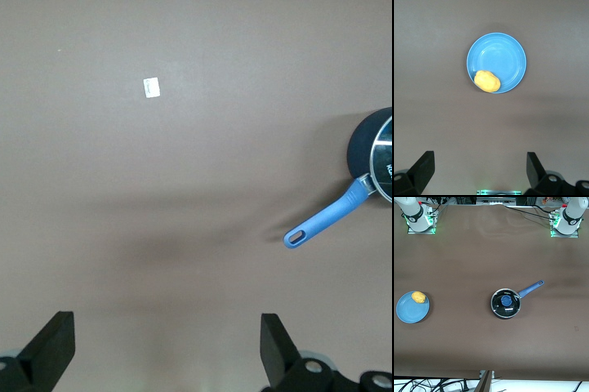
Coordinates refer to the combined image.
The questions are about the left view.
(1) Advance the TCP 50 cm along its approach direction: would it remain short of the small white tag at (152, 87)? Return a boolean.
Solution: False
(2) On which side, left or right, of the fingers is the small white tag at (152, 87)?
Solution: The answer is left.
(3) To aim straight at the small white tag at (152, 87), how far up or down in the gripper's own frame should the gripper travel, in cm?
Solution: The small white tag at (152, 87) is 21.9 cm up.
